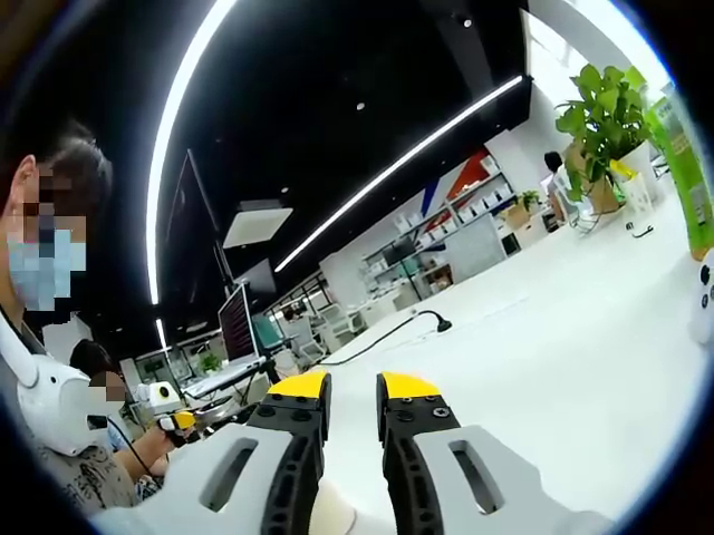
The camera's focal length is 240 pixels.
Estimate depth: the surface at column 471, row 106. (Unit: cm) 257 cm
depth from camera for the surface at column 407, row 172
(Unit: cm) 447 cm
Measure how far the surface at column 471, row 106 and the surface at column 216, row 122 are from each other. (Unit: cm) 335 cm
What distance separates the surface at column 359, row 124 from the camera, in cm? 272 cm
Which of these two is further from the camera: the surface at column 399, row 137, the surface at column 359, row 252? The surface at column 359, row 252
Depth to the surface at column 528, row 341, please. (Unit: cm) 24 cm
Judge whether the surface at column 216, row 122 lies more than 400 cm away from the camera. Reply YES or NO. NO
How distant is the surface at column 359, row 124 from the surface at column 359, row 252, in cm? 320 cm
